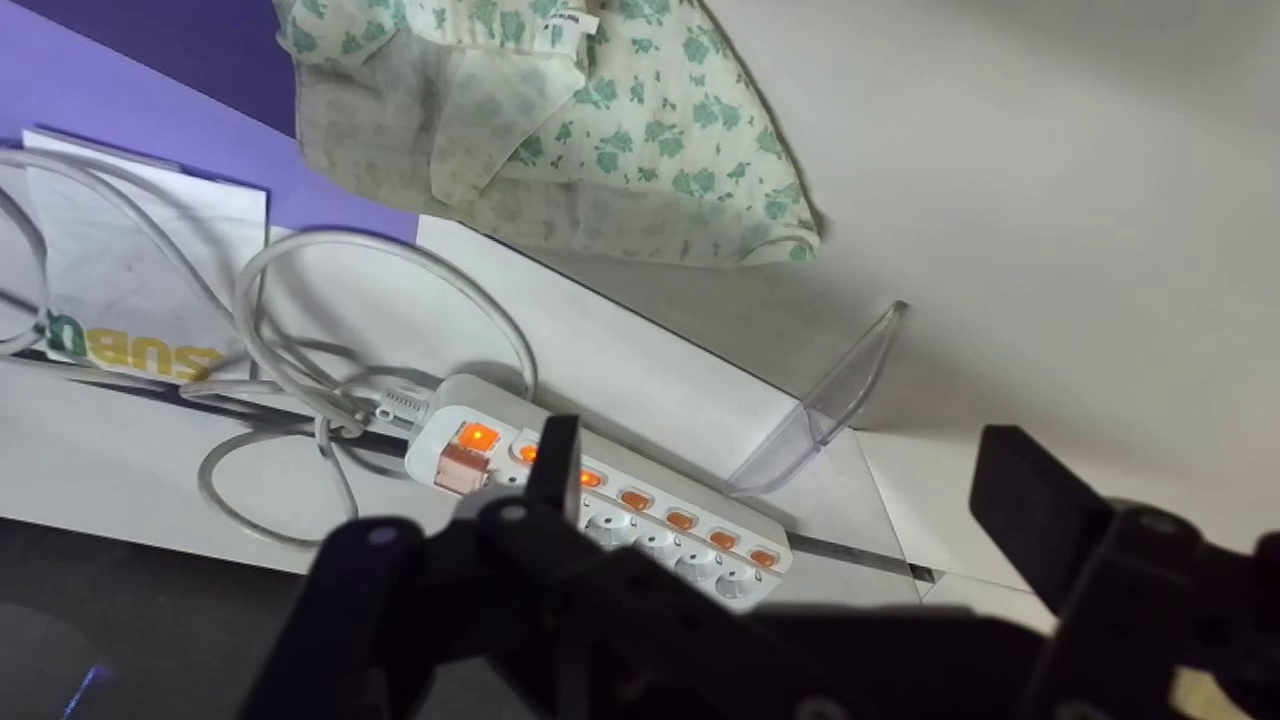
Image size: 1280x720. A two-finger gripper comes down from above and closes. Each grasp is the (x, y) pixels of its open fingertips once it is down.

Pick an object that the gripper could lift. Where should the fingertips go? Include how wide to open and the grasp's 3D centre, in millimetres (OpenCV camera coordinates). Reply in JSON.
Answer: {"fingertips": [[336, 435], [394, 372]], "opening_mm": 71, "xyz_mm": [-189, 28, 498]}

